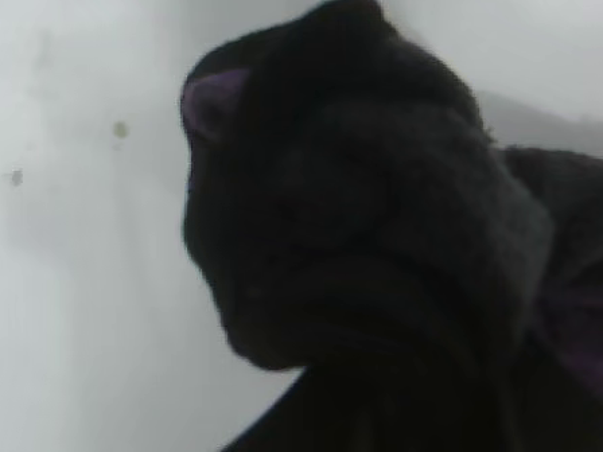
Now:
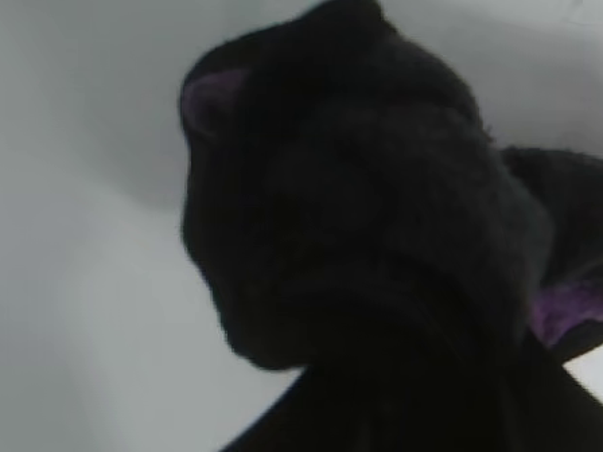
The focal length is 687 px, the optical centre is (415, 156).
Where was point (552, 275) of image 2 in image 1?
on the gripper
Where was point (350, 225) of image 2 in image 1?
moved
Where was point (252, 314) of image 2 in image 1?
on the gripper
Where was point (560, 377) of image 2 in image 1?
on the gripper
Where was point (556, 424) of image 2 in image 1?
on the gripper
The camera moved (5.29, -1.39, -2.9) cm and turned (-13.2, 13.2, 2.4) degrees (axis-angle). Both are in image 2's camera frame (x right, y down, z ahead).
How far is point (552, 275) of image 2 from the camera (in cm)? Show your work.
Same point in image 1: it moves with the camera, so can't triangulate
Depth ≈ 10.7 cm
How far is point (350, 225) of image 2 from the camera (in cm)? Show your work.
Same point in image 1: it moved, so can't triangulate
Depth ≈ 8.6 cm
